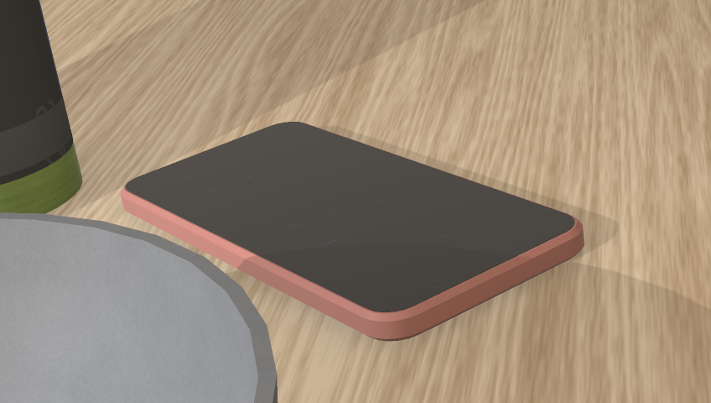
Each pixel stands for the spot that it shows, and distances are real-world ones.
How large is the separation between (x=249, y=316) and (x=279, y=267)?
5.90 inches

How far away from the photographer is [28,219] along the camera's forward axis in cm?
31.2

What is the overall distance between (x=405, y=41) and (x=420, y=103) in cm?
7.9

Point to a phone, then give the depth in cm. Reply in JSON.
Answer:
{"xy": [354, 227], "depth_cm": 42.1}

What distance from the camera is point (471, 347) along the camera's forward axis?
1.192 ft

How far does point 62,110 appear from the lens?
0.497 m

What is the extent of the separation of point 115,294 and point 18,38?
192 millimetres

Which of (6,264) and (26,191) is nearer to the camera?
(6,264)

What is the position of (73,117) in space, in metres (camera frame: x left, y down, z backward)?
(0.111, -0.033, -0.581)

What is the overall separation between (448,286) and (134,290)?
105 mm

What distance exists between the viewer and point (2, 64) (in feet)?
1.537

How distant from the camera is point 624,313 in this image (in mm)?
367

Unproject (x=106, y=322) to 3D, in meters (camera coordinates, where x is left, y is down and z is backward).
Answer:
(0.052, 0.025, -0.305)

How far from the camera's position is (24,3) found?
47.4cm

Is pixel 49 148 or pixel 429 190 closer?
pixel 429 190

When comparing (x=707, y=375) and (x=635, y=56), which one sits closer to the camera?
(x=707, y=375)

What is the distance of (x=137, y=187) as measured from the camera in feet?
1.563

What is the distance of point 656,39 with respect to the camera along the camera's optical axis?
0.560 metres
